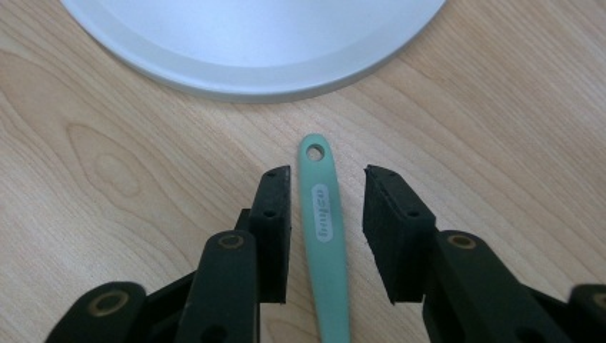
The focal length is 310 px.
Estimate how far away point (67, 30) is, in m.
0.142
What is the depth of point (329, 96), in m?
0.144
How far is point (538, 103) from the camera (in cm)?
14.8
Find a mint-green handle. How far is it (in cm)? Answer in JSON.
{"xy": [319, 185], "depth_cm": 13.4}
